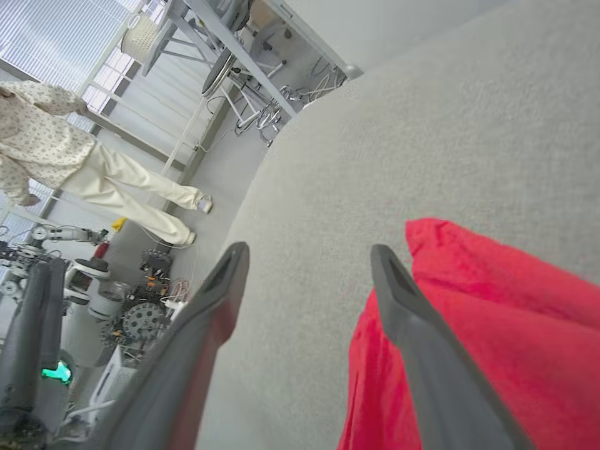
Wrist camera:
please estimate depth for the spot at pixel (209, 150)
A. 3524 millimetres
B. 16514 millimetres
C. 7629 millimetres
A
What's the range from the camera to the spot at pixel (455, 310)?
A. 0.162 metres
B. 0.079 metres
A
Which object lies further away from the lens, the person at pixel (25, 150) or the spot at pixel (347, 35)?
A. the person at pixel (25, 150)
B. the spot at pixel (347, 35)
A
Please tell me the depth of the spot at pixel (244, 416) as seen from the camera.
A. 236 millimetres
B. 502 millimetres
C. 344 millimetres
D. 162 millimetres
C
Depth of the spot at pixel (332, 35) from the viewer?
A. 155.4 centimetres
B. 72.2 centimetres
B
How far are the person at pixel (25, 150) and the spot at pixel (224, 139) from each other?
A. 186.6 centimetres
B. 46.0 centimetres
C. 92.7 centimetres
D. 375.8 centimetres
A
